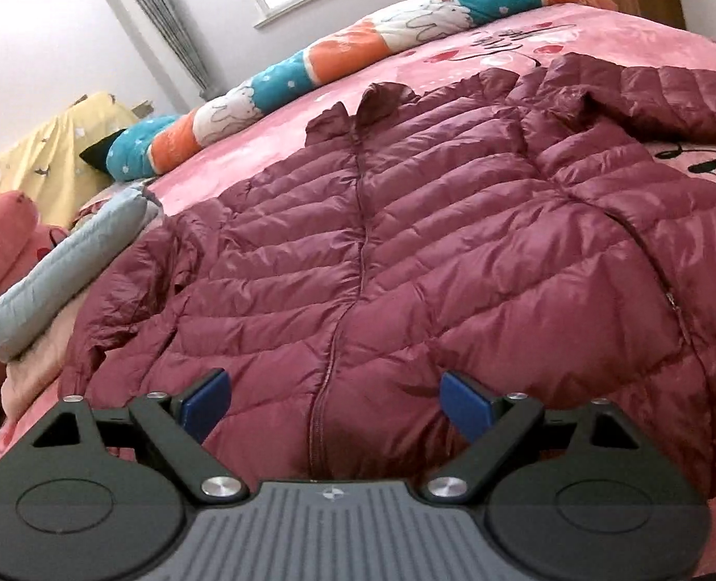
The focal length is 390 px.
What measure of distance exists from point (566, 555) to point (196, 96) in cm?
270.8

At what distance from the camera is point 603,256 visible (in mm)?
137

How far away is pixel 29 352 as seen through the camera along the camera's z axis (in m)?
0.382

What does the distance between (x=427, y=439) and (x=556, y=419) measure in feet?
0.219

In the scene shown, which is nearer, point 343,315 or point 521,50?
point 343,315

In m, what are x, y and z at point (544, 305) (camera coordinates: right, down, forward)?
(0.073, 0.006, 0.139)

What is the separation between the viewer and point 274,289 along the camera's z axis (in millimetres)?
236

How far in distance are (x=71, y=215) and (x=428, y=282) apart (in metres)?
1.596

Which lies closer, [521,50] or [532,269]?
[532,269]

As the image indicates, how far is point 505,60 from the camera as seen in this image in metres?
0.415

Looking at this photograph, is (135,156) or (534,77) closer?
(534,77)

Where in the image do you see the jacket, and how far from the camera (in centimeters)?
(410, 264), 19.4 centimeters

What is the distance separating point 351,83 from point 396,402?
0.743 metres

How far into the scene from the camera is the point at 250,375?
0.194 meters

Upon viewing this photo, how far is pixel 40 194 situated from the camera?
42.96 inches

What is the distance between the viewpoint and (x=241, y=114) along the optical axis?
97.5cm

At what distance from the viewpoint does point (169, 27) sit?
1.859m

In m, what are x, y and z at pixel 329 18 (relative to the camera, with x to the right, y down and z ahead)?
(-0.168, -1.640, 1.896)

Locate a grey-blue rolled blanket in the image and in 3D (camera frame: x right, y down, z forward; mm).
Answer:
[62, 275], at (-373, -21, 381)
